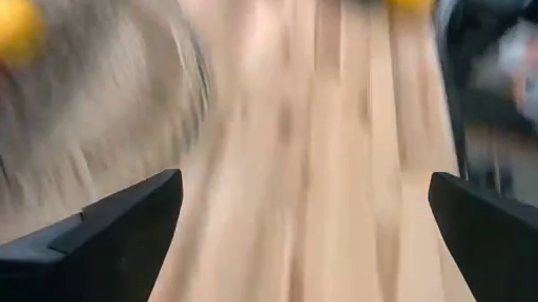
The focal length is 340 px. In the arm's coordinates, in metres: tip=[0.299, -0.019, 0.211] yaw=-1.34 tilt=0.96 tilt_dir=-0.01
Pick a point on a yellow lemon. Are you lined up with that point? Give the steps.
Yellow lemon: at (3, 17)
Going straight down, the gripper lands at: (207, 288)
Gap right in the image ≈ -0.220 m
Gap up in the image ≈ 0.209 m
Image right, in the arm's axes = (cos(yaw), sin(yaw)) = (cos(-1.34), sin(-1.34)) = (0.229, -0.973)
Image up, in the arm's axes = (-sin(yaw), cos(yaw)) = (0.973, 0.229)
Move = gap right × image right + gap up × image up = -0.220 × (0.229, -0.973) + 0.209 × (0.973, 0.229) = (0.153, 0.262) m
Goal = tip + move = (0.299, -0.019) + (0.153, 0.262) = (0.452, 0.243) m
Length of the move = √(0.153² + 0.262²) = 0.303 m
Lined up (within 0.02 m)? 0.303 ≥ 0.02, so no
